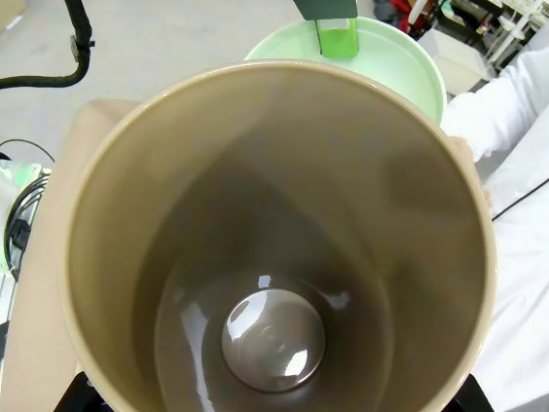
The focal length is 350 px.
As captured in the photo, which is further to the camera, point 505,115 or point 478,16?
point 478,16

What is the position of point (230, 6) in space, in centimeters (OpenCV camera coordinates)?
(-29.5, -135.9, 213.0)

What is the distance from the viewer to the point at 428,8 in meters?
2.170

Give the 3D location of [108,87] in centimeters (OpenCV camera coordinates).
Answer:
(-87.4, -63.7, 166.1)

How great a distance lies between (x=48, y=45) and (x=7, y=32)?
49.8 cm

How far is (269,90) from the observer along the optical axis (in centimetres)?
10.0

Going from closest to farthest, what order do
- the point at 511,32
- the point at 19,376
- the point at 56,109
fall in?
1. the point at 19,376
2. the point at 56,109
3. the point at 511,32

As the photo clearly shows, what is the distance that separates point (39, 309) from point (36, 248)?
9.0 centimetres

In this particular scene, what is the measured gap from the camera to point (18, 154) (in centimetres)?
140.6

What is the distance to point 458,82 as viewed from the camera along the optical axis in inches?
80.44

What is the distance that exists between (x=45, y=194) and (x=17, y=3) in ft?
7.948

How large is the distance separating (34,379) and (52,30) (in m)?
2.262

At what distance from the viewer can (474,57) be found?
1982 millimetres

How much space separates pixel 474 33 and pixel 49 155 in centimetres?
268.1

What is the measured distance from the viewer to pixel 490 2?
5.713 ft

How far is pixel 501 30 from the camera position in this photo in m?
2.121

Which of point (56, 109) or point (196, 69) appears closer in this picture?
point (56, 109)

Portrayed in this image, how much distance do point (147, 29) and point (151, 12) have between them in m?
0.203

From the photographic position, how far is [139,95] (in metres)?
1.668

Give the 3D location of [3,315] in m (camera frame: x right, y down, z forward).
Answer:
(-0.499, 0.194, 0.491)

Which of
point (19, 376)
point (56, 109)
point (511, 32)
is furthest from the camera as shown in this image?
point (511, 32)

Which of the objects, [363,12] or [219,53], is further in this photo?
[363,12]

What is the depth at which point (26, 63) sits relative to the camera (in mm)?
1625
